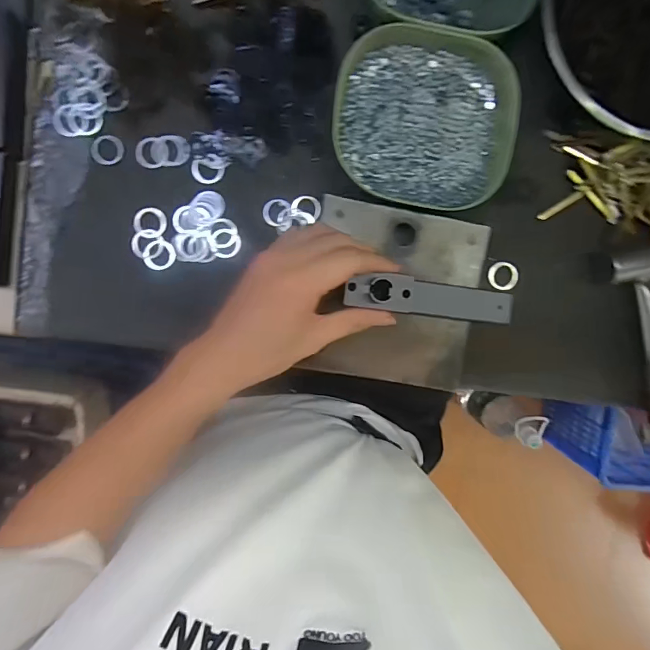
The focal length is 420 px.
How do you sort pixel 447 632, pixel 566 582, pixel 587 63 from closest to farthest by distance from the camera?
1. pixel 447 632
2. pixel 587 63
3. pixel 566 582

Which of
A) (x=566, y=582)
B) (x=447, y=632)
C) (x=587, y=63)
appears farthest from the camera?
(x=566, y=582)

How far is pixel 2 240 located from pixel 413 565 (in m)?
0.408

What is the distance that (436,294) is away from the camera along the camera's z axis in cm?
37.0

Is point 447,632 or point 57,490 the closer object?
point 447,632

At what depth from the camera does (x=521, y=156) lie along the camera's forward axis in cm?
39.2

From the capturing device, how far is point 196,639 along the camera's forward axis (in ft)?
0.716

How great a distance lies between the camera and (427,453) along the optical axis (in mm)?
581

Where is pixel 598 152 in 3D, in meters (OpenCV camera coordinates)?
(0.245, -0.155, 0.377)

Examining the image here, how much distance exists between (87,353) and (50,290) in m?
0.489

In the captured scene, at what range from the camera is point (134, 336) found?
14.83 inches

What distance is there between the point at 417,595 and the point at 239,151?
14.27 inches

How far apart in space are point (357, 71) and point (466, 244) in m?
0.175

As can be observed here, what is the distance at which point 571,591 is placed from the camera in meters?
1.256

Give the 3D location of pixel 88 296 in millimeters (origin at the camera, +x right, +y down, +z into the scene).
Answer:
(-208, -25, 370)

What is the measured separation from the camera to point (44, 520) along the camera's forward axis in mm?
328

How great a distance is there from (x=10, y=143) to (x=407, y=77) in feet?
1.093

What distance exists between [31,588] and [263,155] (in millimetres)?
367

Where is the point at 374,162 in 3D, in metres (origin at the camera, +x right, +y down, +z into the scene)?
(0.043, -0.142, 0.367)

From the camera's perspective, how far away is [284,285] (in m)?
0.283

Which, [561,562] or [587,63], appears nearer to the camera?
[587,63]

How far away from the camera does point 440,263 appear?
36.6 centimetres

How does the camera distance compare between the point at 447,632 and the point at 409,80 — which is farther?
the point at 409,80
